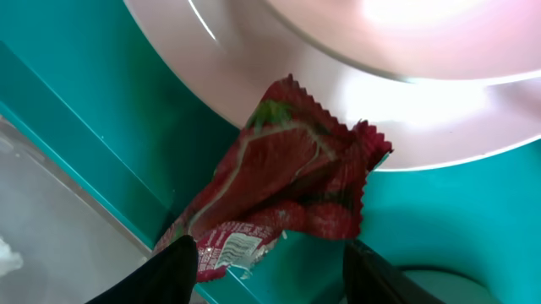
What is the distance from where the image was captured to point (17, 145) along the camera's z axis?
0.140 meters

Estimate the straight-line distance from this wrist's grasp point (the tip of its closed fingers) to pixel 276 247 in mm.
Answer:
68

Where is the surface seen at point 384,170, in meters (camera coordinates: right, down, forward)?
(0.043, 0.007, 0.106)

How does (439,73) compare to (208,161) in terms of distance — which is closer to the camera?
(439,73)

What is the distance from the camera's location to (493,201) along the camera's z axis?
132mm

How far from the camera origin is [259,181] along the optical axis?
9.1 cm

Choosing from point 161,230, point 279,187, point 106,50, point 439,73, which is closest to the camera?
point 439,73

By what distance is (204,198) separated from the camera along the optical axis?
0.338 feet

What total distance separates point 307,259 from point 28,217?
0.169 m

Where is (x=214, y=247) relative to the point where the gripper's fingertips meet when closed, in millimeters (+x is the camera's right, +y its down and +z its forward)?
(-22, 4, 14)

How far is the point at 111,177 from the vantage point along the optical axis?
138 millimetres

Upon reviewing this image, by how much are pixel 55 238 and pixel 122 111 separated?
4.21 inches

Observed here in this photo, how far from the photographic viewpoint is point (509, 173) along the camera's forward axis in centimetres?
12.5

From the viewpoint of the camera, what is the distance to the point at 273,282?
174mm

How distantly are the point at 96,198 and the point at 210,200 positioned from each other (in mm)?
74

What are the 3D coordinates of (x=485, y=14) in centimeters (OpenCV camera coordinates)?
(6.7, -4.3, 8.4)

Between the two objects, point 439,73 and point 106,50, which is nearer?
point 439,73

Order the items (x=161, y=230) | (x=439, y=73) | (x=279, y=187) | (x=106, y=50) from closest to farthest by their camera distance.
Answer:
(x=439, y=73)
(x=279, y=187)
(x=106, y=50)
(x=161, y=230)

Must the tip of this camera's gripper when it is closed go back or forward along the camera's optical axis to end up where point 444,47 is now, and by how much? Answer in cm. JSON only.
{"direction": "back", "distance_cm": 2.0}

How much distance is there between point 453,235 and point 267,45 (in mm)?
135

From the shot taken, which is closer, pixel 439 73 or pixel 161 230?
pixel 439 73

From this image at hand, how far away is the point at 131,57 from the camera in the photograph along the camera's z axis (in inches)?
4.60

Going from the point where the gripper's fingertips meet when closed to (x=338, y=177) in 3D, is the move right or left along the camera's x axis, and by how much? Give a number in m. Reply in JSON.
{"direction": "right", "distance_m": 0.020}

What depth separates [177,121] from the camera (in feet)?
0.420

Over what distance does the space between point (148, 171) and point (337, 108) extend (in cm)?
10.1

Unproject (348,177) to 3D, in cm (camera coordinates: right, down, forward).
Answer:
(2.2, 0.7, 7.8)

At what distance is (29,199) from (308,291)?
17.5 cm
